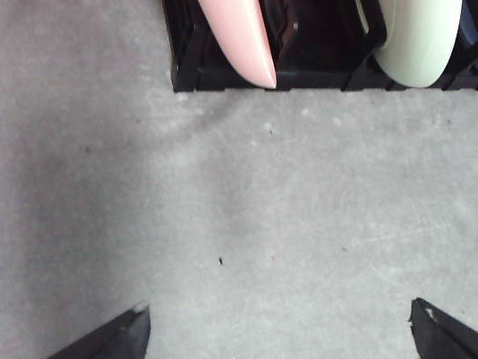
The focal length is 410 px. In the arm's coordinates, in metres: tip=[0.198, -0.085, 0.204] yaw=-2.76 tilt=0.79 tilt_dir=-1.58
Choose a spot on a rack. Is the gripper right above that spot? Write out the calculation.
Rack: pixel (190, 77)
Spot straight below the gripper: (186, 345)
Offset right in the picture ≈ -0.019 m
Offset up in the picture ≈ 0.197 m
Picture right, in the arm's axes = (cos(yaw), sin(yaw)) = (cos(-2.76), sin(-2.76)) = (-0.928, -0.372)
Picture up, in the arm's axes = (-sin(yaw), cos(yaw)) = (0.372, -0.928)
Move = offset right * picture right + offset up * picture up = -0.019 * (-0.928, -0.372) + 0.197 * (0.372, -0.928) = (0.091, -0.176) m
Goal = tip + move = (0.198, -0.085) + (0.091, -0.176) = (0.289, -0.261) m
Distance to move = sqrt(0.091^2 + (-0.176)^2) = 0.198 m
Lined up (within 0.02 m)? 0.198 >= 0.02, so no
